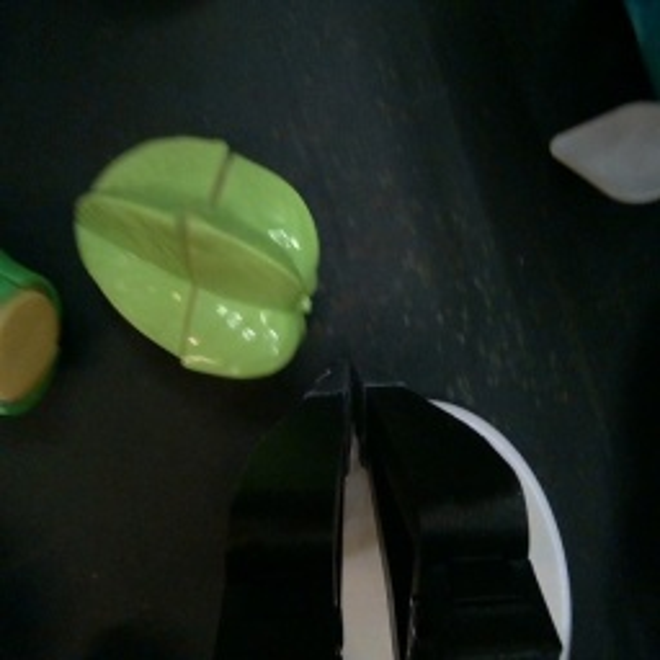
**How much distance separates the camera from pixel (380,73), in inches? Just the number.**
6.0

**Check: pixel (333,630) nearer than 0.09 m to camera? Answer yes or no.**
yes

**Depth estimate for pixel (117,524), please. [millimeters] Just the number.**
141

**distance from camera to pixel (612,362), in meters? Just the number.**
0.156

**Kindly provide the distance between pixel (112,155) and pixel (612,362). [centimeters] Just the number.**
19.6

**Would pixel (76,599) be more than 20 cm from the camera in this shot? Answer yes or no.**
no

